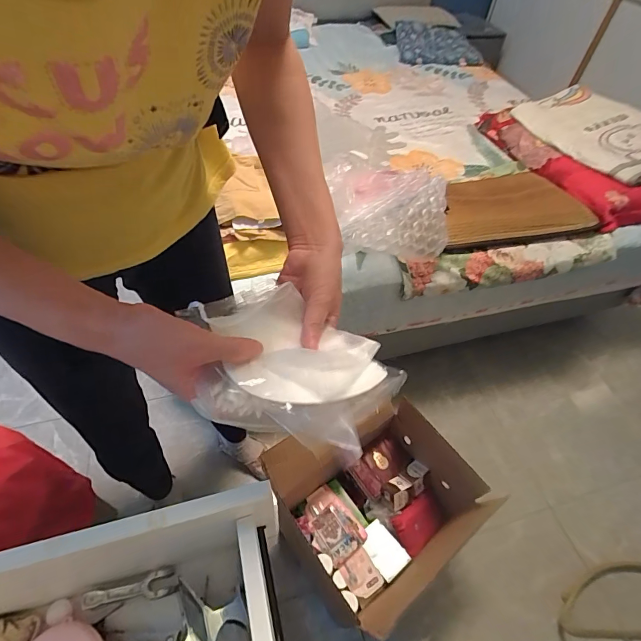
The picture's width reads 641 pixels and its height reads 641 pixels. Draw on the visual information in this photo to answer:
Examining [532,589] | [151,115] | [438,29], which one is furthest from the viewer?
[438,29]

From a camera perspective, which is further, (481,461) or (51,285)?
(481,461)

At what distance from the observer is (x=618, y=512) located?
1099mm

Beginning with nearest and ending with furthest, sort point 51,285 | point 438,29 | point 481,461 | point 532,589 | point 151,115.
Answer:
point 151,115 → point 51,285 → point 532,589 → point 481,461 → point 438,29

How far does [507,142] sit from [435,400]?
0.977 metres

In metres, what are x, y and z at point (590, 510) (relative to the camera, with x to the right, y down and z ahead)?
(0.774, 0.544, 1.103)

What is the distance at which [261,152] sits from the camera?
1.324ft

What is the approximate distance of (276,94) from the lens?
1.249 ft

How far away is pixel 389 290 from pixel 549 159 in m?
0.835

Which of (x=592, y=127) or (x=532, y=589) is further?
(x=592, y=127)

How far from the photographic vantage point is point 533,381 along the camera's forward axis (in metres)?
1.366

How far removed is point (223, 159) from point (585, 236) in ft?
3.453

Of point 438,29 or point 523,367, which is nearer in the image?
point 523,367

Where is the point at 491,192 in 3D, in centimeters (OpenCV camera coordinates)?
(56.3, -41.9, 126.5)

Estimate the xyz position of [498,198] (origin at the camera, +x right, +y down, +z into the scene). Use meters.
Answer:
(0.567, -0.386, 1.225)

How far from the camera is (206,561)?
1.350 feet

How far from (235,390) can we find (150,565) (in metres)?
0.262

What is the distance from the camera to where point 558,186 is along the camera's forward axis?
1.148 meters

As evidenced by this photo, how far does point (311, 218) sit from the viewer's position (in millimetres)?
385

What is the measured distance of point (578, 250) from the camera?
1065 mm

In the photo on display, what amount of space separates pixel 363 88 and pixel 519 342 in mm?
1290

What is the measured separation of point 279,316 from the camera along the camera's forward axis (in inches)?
13.55

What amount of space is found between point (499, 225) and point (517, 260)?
18.2 cm
